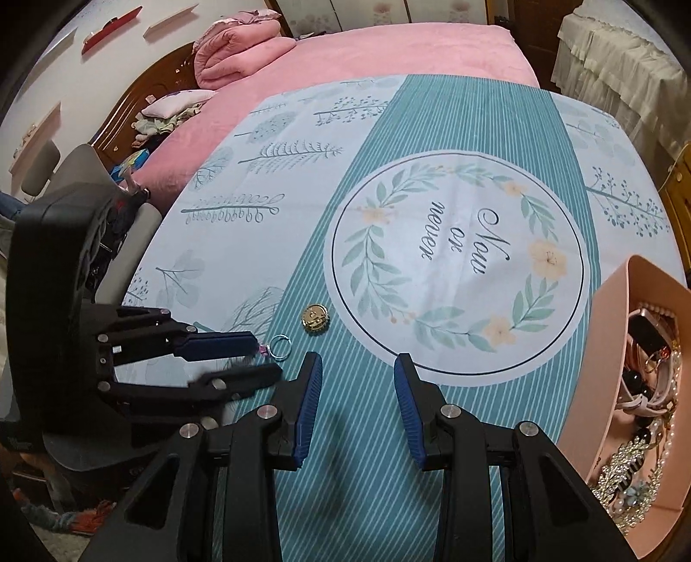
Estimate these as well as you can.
Q1. distance from camera to point x=321, y=151? Answer in a sentence.
A1. It's roughly 26cm from the lens.

Q2. From this vantage point, how far off is point x=535, y=356? Answer in a sentence.
A2. I'd estimate 13cm.

Q3. What's the z-distance of point x=223, y=178 from the camera? Answer in a sentence.
A3. The depth is 30cm.

Q4. Less than 9.7cm between the lens and point x=426, y=165?
A4. Nope

